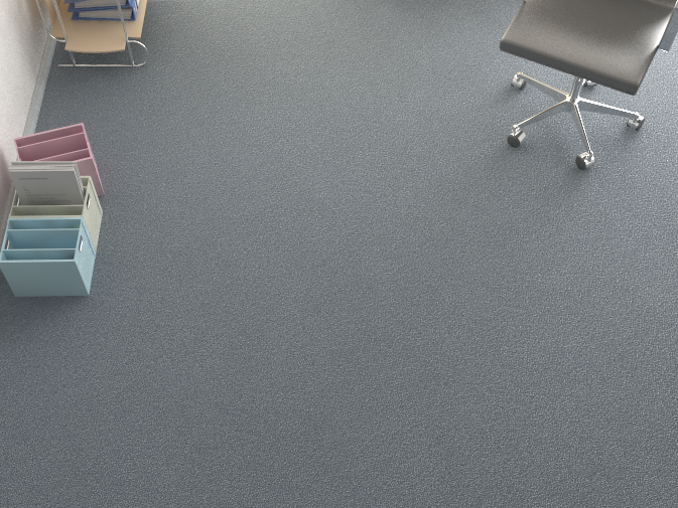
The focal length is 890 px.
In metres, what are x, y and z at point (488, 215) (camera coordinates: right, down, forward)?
(0.55, -0.14, 3.27)

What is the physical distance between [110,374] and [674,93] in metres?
2.49

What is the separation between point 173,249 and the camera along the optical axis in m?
3.17

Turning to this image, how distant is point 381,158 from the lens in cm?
344

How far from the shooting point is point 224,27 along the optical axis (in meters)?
3.91

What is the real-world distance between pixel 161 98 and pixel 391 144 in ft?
3.11

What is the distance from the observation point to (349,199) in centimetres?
332

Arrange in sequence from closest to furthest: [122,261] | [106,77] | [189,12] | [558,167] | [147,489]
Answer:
[147,489] < [122,261] < [558,167] < [106,77] < [189,12]

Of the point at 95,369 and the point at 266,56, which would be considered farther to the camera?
the point at 266,56

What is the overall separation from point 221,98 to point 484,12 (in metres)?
1.24

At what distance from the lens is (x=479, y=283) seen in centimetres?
309

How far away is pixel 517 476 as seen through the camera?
265 centimetres

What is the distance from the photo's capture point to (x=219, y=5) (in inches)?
157

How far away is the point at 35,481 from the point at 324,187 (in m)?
1.44

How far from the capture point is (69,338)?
2947mm

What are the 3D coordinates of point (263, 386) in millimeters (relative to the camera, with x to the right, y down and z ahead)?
(-241, 424, 2837)

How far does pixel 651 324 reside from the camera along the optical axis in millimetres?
2982

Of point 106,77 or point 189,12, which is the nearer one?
point 106,77

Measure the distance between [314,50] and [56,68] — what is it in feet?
3.48

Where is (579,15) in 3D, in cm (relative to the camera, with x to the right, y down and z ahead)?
(83, -82, 312)

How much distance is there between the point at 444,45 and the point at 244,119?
3.07 ft

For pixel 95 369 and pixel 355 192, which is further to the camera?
pixel 355 192

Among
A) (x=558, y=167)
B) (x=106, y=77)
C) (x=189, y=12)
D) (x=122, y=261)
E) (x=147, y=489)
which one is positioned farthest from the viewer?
(x=189, y=12)
